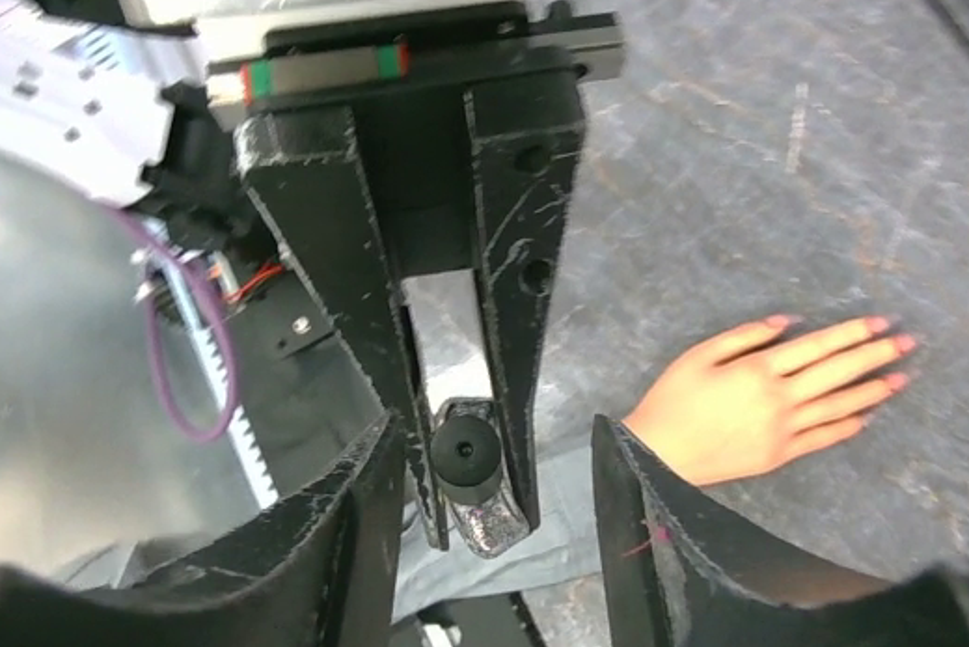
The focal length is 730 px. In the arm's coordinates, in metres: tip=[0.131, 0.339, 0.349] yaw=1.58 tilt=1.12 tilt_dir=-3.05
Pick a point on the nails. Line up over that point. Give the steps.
Nails: at (904, 345)
Spot straight below the gripper: (524, 448)
Offset right in the image ≈ 0.193 m
Offset up in the image ≈ 0.082 m
Image right, in the arm's axes = (cos(yaw), sin(yaw)) = (cos(1.58), sin(1.58)) = (-0.009, 1.000)
Image up, in the arm's axes = (-sin(yaw), cos(yaw)) = (-1.000, -0.009)
Move = offset right · image right + offset up · image up = 0.193 · (-0.009, 1.000) + 0.082 · (-1.000, -0.009) = (-0.084, 0.192) m
New position = tip + move = (0.131, 0.339) + (-0.084, 0.192) = (0.047, 0.531) m
Length of the move = √((-0.084)² + 0.192²) = 0.210 m
Lined up before the move (within 0.02 m)? 0.210 ≥ 0.02, so no
